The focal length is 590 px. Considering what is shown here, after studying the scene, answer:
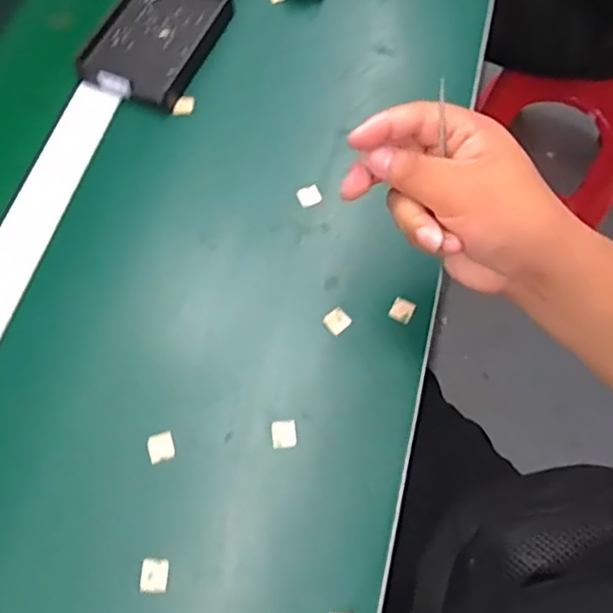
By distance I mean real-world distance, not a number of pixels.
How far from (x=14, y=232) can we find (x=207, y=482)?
24.6cm

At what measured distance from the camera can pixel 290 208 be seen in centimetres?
48.3

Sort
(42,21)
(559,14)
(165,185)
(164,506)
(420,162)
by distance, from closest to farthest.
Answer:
(420,162), (164,506), (165,185), (42,21), (559,14)

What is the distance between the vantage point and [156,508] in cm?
38.0

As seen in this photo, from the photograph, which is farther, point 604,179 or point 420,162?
point 604,179

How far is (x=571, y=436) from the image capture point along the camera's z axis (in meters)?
1.169

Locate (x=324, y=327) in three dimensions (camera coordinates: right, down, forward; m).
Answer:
(0.013, 0.016, 0.434)

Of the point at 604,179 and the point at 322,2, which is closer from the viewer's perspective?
the point at 322,2

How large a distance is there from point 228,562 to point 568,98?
99.8 centimetres

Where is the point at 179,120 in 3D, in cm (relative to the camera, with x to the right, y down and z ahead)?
(-10.9, -16.1, 51.2)

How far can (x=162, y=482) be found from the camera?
0.387 metres

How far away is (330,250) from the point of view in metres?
0.462

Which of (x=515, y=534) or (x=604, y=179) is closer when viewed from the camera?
(x=515, y=534)

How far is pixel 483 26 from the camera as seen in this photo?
0.580 meters

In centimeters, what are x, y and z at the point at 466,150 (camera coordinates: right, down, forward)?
(9.2, -9.0, 34.2)

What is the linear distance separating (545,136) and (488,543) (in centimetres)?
122.4

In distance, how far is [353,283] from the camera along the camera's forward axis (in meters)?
0.451

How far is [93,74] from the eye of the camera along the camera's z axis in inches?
20.06

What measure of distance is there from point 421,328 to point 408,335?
0.035ft

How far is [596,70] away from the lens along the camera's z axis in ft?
3.165

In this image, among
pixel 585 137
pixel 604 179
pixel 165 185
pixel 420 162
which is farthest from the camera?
pixel 585 137

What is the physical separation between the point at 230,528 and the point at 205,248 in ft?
0.687

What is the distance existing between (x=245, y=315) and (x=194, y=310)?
3.8 centimetres
